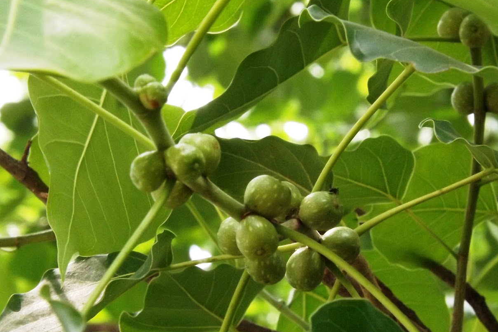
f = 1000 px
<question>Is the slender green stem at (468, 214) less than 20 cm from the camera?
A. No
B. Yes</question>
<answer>A</answer>
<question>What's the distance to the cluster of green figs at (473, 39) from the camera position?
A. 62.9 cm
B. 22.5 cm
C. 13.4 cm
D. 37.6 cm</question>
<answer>D</answer>
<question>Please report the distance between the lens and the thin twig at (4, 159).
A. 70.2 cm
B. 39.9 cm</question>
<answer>B</answer>
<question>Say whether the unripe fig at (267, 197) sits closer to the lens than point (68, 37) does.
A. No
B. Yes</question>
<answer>A</answer>
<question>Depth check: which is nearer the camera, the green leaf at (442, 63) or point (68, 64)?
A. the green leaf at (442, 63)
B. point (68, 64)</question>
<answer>B</answer>
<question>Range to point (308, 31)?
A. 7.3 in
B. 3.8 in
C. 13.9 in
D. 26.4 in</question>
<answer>C</answer>
